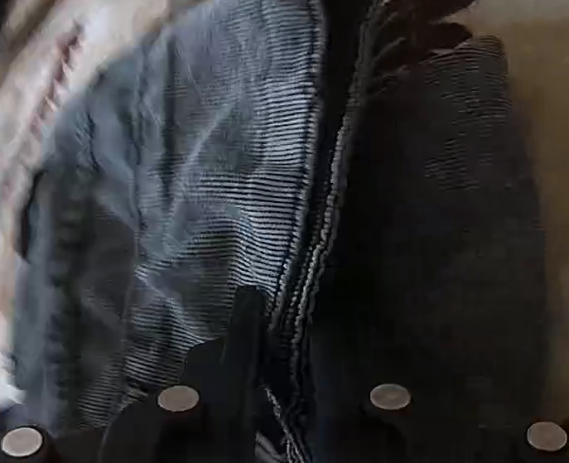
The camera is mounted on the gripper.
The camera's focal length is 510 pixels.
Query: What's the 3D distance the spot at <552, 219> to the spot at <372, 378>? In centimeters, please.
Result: 6.9
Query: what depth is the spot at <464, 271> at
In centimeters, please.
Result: 11.5
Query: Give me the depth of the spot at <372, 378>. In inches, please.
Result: 3.4
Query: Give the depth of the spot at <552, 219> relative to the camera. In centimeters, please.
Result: 11.9
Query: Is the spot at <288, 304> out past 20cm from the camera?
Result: no
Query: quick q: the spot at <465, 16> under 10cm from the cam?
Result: no
